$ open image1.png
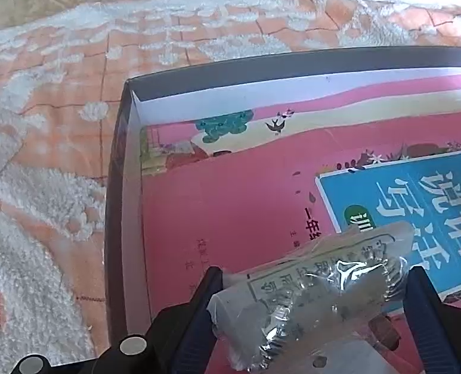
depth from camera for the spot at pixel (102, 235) Close to 0.188 m.
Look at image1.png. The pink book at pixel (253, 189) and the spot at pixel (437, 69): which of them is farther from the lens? The spot at pixel (437, 69) is the farther one.
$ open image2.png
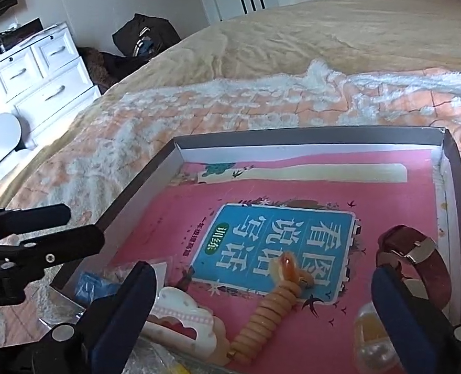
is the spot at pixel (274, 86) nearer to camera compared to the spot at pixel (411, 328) Nope.
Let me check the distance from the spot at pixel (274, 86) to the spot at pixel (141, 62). Estimated: 1.669 m.
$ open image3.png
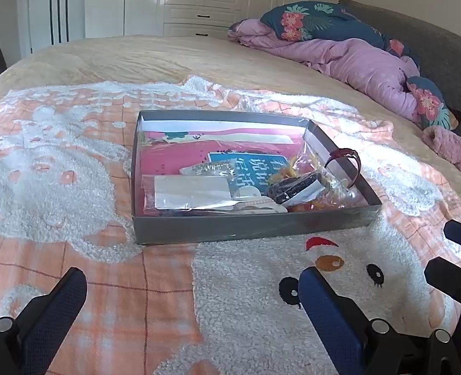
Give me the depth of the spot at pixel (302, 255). The camera is 0.267 m from the spot at pixel (302, 255).
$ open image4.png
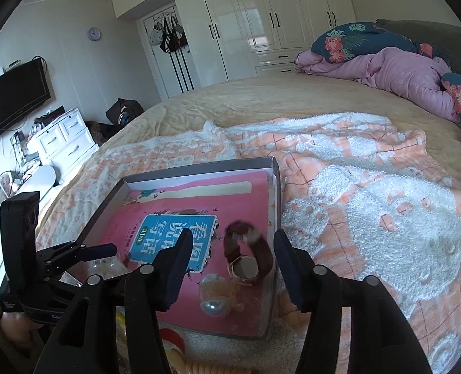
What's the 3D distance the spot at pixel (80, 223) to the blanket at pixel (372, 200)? The distance is about 0.539 m.
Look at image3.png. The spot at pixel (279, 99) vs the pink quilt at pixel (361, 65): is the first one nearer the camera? Yep.
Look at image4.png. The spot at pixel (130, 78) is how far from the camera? Approximately 2.241 m.
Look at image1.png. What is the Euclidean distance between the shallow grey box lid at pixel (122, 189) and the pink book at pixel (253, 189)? Best guess: 0.069 m.
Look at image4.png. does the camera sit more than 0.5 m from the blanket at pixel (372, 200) Nope.
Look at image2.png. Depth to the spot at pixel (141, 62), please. Somewhere near 1.923 m.
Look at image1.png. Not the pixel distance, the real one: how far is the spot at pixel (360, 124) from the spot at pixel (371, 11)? Roughly 0.149 m in a straight line.
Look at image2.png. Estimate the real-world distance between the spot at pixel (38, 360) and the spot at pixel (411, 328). roughly 0.098 m
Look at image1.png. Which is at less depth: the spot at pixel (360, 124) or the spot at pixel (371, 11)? The spot at pixel (360, 124) is the nearer one.
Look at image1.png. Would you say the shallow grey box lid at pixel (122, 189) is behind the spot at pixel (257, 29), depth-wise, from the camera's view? Nope.
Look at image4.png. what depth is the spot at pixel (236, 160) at That's 0.282 m.
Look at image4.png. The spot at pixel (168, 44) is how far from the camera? Estimated at 2.404 m.
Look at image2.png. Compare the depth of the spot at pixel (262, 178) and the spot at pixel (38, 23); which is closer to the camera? The spot at pixel (262, 178).
